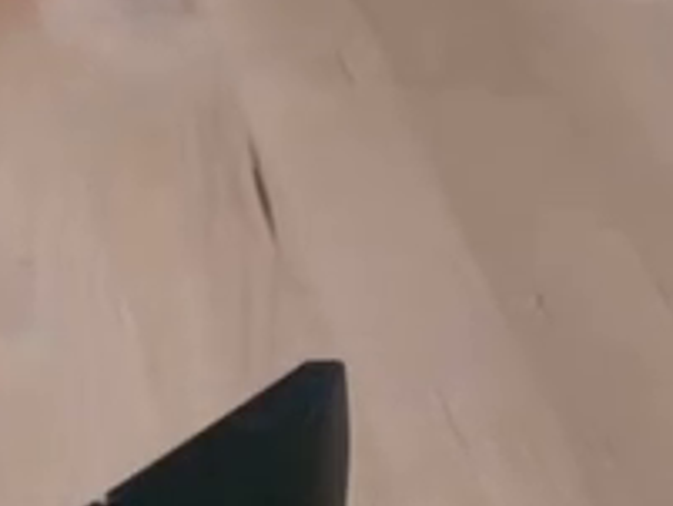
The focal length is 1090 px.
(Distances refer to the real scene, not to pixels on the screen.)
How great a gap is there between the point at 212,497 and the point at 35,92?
0.256m

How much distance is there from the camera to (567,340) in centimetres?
29.3

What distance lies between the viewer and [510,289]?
0.299 metres

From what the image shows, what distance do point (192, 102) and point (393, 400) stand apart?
0.345ft

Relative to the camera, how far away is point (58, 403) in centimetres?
26.8

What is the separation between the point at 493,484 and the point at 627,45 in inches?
6.41

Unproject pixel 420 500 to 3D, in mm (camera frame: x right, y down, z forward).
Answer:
(21, 60, 265)

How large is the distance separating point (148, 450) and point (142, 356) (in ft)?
0.079

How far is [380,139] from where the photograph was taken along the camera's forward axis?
31.9cm

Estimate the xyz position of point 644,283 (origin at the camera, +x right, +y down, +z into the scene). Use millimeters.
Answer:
(89, 9, 305)

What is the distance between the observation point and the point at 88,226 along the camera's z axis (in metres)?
0.293

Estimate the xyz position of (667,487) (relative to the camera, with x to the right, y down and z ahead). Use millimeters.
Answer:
(86, 61, 274)

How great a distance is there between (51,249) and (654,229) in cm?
16.8

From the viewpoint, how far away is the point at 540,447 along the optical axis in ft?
0.905

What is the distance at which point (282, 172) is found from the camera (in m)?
0.309

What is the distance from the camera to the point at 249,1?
34.0 cm

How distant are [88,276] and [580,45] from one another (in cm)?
17.3

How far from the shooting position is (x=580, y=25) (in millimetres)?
354
